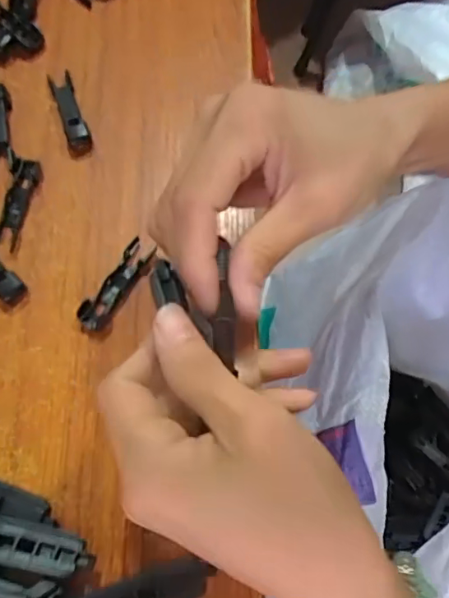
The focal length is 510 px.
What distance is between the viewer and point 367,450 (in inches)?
12.17

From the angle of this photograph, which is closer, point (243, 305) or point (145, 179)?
point (243, 305)

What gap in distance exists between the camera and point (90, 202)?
11.71 inches

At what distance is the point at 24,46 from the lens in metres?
0.325

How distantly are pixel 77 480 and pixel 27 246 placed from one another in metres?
0.130

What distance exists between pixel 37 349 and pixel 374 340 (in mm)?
197

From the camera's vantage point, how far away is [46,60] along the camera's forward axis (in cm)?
32.4

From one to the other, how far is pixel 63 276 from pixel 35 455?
3.75 inches

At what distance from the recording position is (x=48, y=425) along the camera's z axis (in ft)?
0.830

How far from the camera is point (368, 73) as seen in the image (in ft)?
3.144

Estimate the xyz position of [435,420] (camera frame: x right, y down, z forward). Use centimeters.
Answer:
(21.0, 12.2, 50.4)

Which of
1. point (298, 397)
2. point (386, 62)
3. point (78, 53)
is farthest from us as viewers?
point (386, 62)

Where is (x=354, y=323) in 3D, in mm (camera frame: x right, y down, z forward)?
(84, 16, 332)

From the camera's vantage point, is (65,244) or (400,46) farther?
(400,46)

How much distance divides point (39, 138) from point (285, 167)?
18.6cm

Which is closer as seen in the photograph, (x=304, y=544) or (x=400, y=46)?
(x=304, y=544)

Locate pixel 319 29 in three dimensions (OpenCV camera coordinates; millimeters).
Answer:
(181, -513, 1012)

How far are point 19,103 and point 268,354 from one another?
23.0cm

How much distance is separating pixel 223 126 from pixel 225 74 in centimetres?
16.6

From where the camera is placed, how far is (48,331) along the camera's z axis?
269 millimetres

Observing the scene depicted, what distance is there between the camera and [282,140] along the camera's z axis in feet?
0.598

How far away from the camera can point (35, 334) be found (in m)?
0.269

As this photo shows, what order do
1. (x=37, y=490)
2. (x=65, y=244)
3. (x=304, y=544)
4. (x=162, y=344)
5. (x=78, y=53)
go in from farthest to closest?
(x=78, y=53), (x=65, y=244), (x=37, y=490), (x=162, y=344), (x=304, y=544)
